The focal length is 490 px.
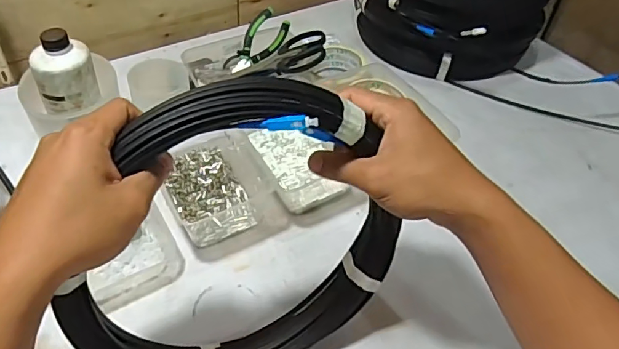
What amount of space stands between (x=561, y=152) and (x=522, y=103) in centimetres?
10.0

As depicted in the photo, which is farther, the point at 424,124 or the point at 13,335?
the point at 424,124

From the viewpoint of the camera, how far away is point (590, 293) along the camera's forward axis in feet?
1.118

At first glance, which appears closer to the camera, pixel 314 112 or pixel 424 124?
pixel 314 112

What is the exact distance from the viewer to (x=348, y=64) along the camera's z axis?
2.519 ft

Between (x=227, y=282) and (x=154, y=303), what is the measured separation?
79 mm

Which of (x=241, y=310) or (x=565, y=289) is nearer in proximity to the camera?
(x=565, y=289)

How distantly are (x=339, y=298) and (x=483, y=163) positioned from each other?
1.081ft

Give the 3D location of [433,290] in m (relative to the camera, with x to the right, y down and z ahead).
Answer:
(0.122, 0.115, 0.526)

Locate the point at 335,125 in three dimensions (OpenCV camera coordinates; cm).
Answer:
(1.7, -3.5, 34.9)

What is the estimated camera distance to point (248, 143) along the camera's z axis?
66.0 cm

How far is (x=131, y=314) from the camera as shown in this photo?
0.496 meters

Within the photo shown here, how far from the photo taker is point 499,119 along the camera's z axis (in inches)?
28.20

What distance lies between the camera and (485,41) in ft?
2.828

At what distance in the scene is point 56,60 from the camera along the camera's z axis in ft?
1.757

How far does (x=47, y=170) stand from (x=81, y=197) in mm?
27

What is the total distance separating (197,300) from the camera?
0.517 metres

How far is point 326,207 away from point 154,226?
0.677 feet

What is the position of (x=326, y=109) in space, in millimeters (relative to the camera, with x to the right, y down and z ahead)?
(11, -45, 341)

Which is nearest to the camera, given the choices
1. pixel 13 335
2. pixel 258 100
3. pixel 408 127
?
pixel 13 335

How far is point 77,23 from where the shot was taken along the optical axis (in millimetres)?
801

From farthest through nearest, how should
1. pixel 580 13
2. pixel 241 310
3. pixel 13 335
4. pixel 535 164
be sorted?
1. pixel 580 13
2. pixel 535 164
3. pixel 241 310
4. pixel 13 335

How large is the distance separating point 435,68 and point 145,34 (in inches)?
21.00
